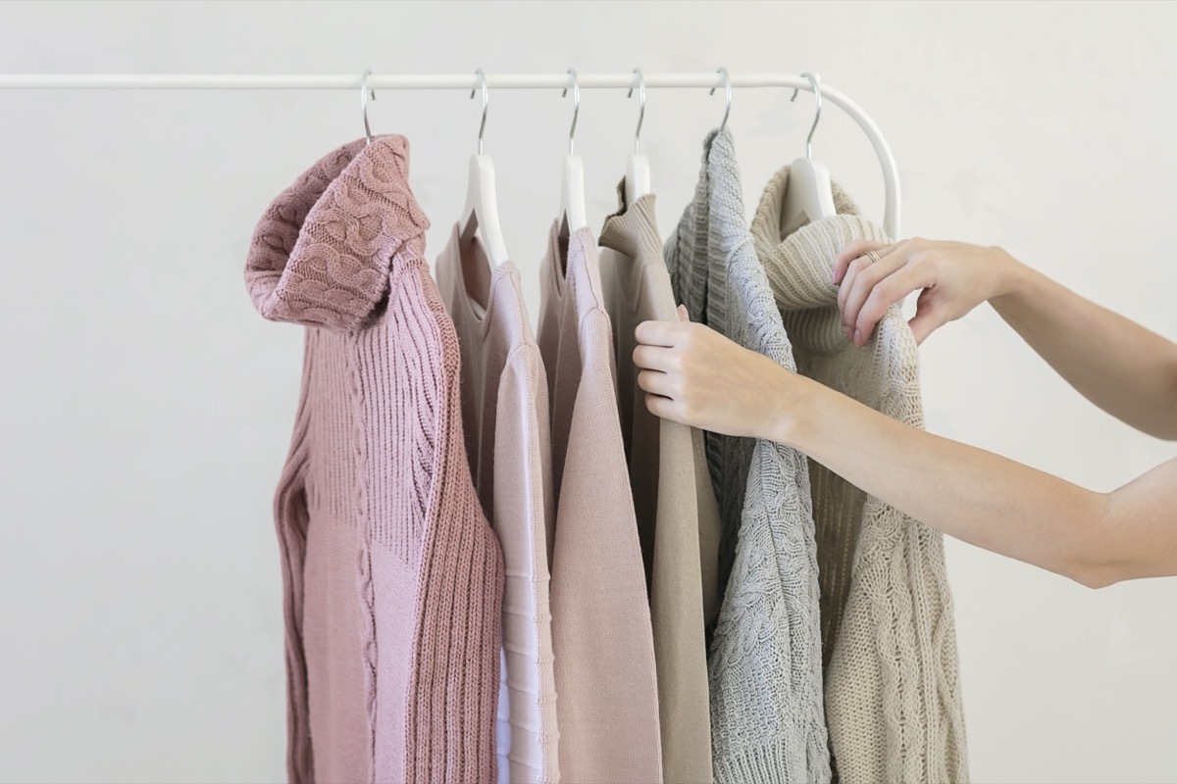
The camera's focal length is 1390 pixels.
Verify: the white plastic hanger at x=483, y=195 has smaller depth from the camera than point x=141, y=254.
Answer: yes
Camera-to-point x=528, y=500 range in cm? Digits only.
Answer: 93.8
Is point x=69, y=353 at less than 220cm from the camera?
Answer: yes
